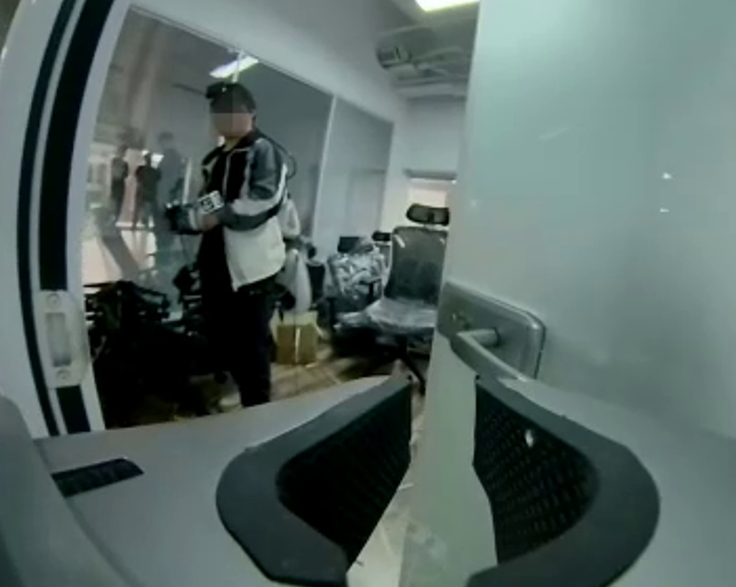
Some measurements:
Q1. What's the distance from my viewpoint to the standing person at x=233, y=240? Reply in plain English.
A1. From the viewpoint of this photo, the standing person at x=233, y=240 is 4.1 ft away.

Q2. Calculate the distance from the spot at x=386, y=38 to the standing person at x=233, y=240. Reply in plain English.
A2. In the real scene, the spot at x=386, y=38 and the standing person at x=233, y=240 are separated by 12.3 ft, point to point.

Q3. Is it more than 11 ft from the camera to the spot at x=332, y=288?
A3. No.

Q4. depth of the spot at x=386, y=38
Reply in plain English.
A4. From the viewpoint of this photo, the spot at x=386, y=38 is 10.8 ft away.

Q5. How far apart are the spot at x=332, y=288 and the spot at x=294, y=15 in real space, point to point? Reply in plain English.
A5. Straight-line distance, the spot at x=332, y=288 to the spot at x=294, y=15: 9.6 ft.

